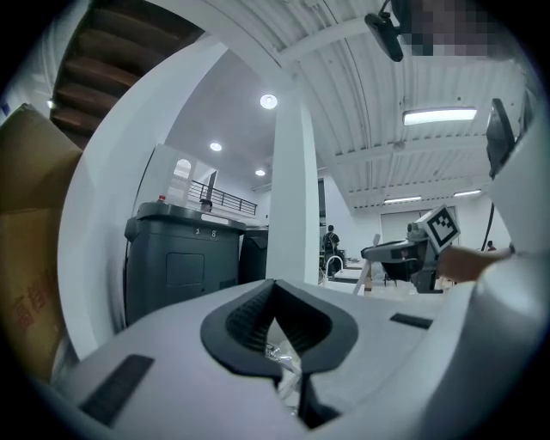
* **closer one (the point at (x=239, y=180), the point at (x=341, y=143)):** The point at (x=341, y=143).
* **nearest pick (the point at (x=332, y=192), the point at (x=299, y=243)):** The point at (x=299, y=243).
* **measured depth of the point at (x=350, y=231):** 5.27 m.
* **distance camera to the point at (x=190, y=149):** 4.78 m.
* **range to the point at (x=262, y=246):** 0.94 m.
